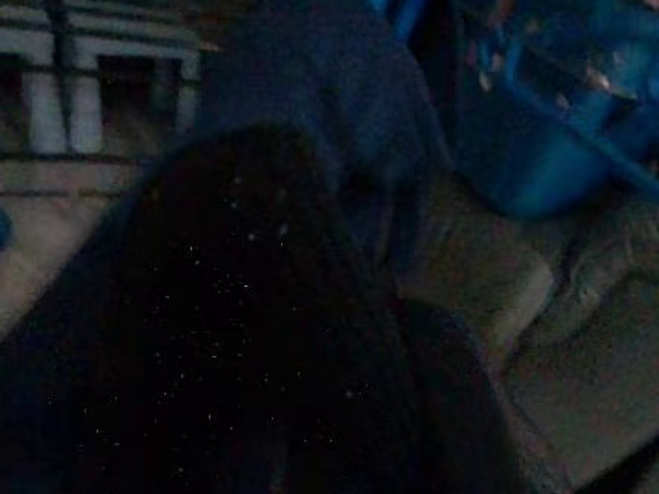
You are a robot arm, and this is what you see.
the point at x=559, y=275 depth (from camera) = 76.8 cm
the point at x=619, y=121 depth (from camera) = 71.8 cm
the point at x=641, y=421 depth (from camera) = 73.8 cm
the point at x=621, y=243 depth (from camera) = 70.9 cm
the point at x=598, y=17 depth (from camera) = 67.8 cm
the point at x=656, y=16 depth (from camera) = 67.2 cm
